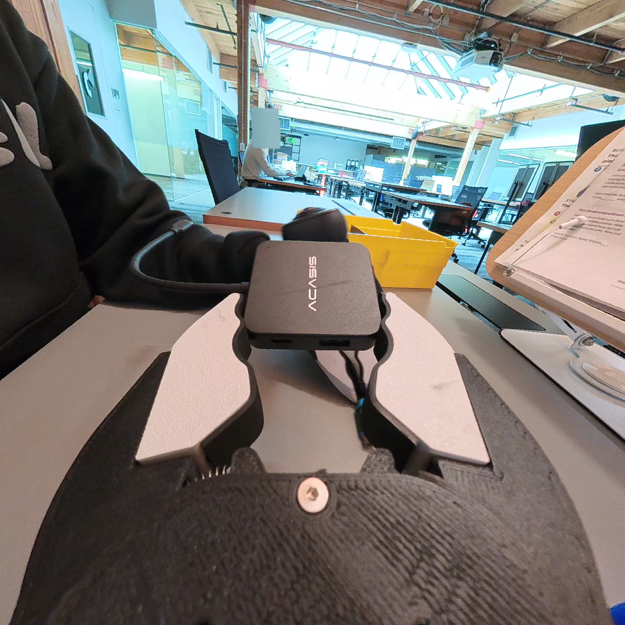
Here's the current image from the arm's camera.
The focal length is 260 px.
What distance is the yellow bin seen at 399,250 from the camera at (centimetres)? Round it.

The yellow bin seen at 399,250 sits about 48 centimetres away.

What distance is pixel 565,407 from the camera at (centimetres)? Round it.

Pixel 565,407 sits about 29 centimetres away.

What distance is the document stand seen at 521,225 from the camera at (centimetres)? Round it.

The document stand seen at 521,225 sits about 38 centimetres away.

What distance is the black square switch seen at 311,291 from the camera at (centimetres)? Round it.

The black square switch seen at 311,291 sits about 12 centimetres away.

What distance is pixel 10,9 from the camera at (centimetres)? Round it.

Pixel 10,9 sits about 25 centimetres away.

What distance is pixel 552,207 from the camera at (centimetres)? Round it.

Pixel 552,207 sits about 35 centimetres away.

